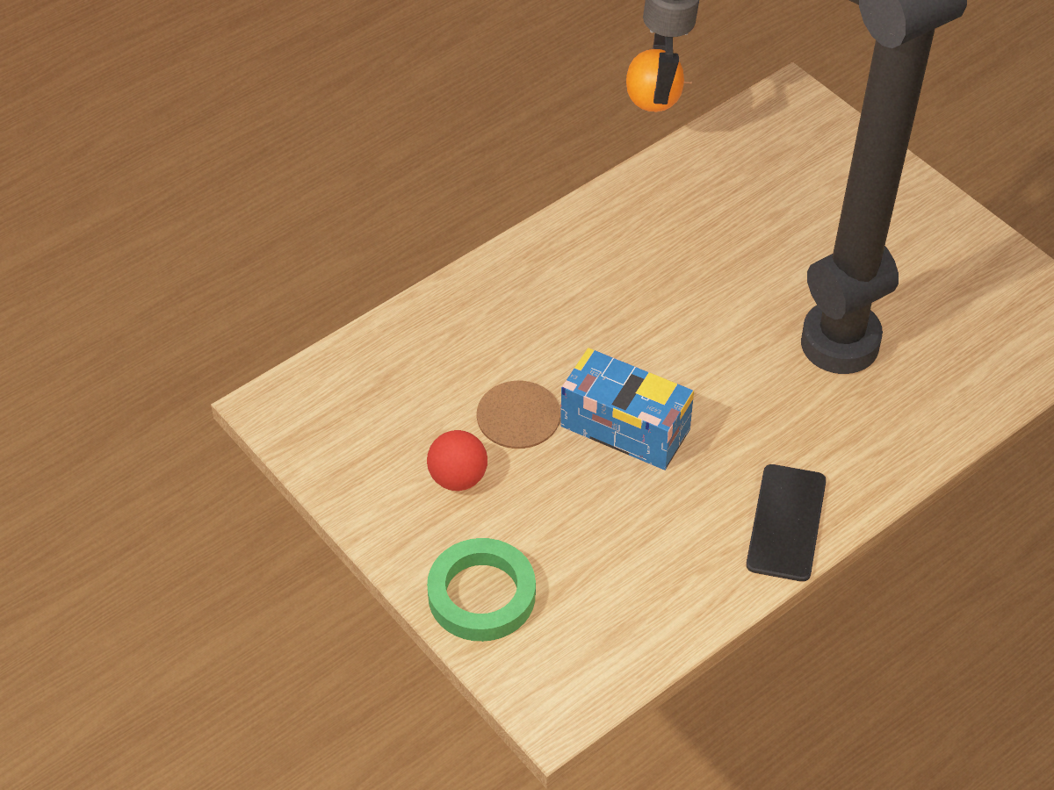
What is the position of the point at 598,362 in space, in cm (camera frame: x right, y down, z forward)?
(8.0, -3.6, 218.1)

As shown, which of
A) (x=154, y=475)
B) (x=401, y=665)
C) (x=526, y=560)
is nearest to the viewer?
(x=526, y=560)

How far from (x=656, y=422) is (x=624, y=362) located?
3.55 inches

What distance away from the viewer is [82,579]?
3155 mm

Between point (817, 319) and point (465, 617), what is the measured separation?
0.56 m

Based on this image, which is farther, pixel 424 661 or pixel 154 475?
pixel 154 475

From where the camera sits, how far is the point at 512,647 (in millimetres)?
2038

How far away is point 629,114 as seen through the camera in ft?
12.54

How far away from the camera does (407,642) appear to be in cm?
307.9

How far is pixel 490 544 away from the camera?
6.853 ft

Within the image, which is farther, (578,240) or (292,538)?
(292,538)

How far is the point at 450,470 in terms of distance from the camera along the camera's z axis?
211.5 centimetres

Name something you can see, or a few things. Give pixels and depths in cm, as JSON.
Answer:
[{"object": "phone", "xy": [786, 522], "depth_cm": 212.4}, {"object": "coaster", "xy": [518, 414], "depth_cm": 222.3}]

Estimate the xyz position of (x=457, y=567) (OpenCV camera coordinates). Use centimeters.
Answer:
(-7.4, 18.4, 208.5)

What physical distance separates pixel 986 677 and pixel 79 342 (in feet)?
5.42

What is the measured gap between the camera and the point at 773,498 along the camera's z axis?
214.5cm

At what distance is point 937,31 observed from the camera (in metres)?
3.97

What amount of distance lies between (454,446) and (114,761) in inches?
43.81
